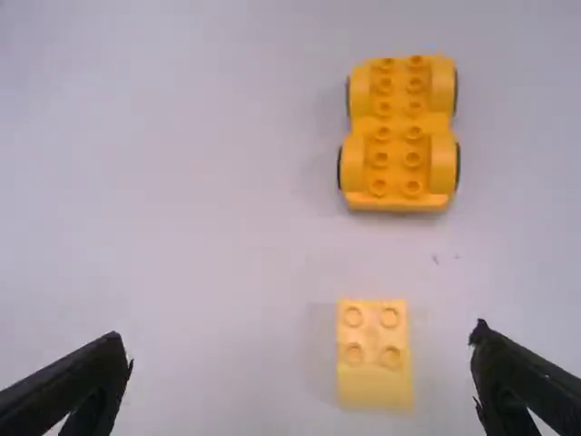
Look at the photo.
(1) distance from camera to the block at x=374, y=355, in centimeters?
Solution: 15.7 cm
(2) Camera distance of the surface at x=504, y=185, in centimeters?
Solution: 18.8 cm
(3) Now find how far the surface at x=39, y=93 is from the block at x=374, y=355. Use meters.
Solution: 0.363 m
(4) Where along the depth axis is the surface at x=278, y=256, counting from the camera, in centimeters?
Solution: 20.5 cm
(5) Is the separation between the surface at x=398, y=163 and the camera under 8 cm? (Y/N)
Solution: N
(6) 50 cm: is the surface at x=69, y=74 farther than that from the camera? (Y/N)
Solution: N
